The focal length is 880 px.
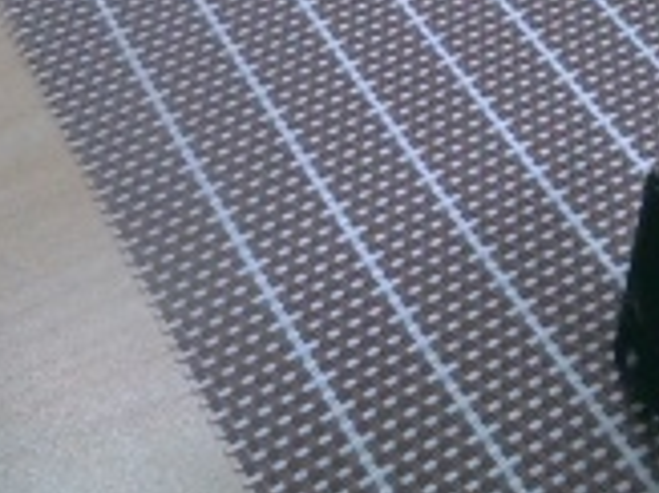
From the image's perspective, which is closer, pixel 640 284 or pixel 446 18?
pixel 640 284

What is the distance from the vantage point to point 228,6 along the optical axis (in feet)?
0.396

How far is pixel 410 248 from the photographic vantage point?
110 millimetres

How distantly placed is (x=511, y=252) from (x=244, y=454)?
0.134ft

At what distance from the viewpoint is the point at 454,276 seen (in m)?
0.110

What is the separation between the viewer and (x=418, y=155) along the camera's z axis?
0.380 ft

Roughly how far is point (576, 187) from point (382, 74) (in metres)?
0.028

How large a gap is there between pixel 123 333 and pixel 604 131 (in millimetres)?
68

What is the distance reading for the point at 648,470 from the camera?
0.105 m

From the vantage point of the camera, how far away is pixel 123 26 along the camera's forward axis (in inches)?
4.58

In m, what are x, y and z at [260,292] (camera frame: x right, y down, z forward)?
(-0.008, 0.005, 0.105)

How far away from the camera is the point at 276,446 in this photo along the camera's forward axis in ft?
0.322

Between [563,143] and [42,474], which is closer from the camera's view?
[42,474]

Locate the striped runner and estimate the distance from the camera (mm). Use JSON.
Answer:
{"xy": [519, 82], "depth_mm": 123}

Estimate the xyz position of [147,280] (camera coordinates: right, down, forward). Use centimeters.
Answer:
(-2.2, 0.4, 10.3)

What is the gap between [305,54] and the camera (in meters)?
0.119

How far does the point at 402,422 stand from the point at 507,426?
12 mm
